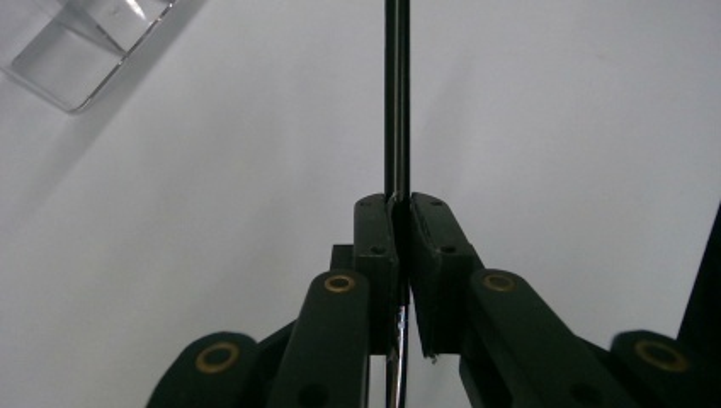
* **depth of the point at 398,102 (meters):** 0.091
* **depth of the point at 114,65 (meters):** 0.201
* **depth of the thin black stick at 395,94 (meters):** 0.090
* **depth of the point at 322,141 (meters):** 0.186
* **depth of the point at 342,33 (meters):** 0.204
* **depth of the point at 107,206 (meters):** 0.181
